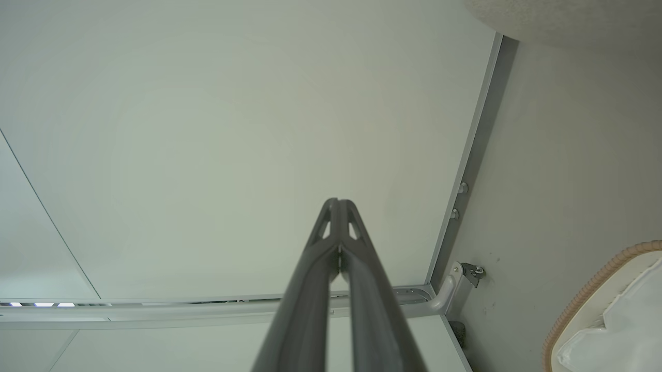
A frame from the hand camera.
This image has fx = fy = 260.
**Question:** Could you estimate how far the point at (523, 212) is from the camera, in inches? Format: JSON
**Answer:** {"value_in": 23.5}

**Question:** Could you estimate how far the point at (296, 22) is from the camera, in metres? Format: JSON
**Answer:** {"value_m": 0.534}

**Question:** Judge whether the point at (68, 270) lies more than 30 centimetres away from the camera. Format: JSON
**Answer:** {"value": true}

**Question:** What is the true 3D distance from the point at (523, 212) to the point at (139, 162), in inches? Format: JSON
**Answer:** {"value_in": 37.8}

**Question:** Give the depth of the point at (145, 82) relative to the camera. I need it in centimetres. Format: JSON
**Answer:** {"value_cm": 55.5}

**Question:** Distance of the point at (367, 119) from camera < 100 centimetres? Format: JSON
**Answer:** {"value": true}

